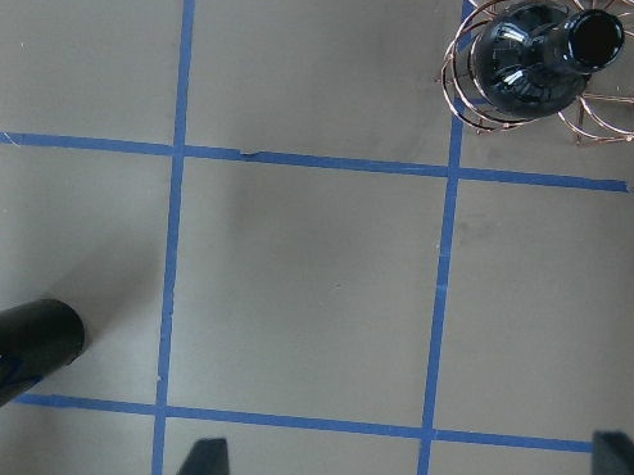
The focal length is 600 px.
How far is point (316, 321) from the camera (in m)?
0.539
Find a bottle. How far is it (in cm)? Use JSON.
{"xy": [531, 60], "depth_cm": 34.0}
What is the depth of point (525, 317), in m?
0.537
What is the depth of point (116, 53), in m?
0.525
